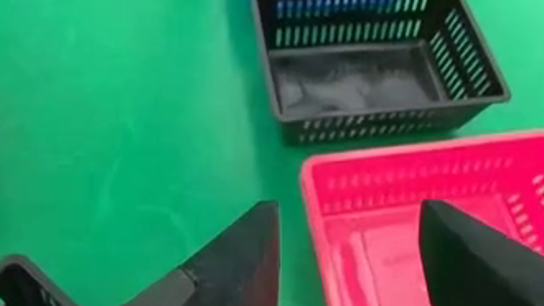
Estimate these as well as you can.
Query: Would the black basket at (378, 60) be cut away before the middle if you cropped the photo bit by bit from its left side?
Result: no
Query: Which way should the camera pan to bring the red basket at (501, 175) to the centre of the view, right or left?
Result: right
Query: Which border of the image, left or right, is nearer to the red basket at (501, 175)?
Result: right
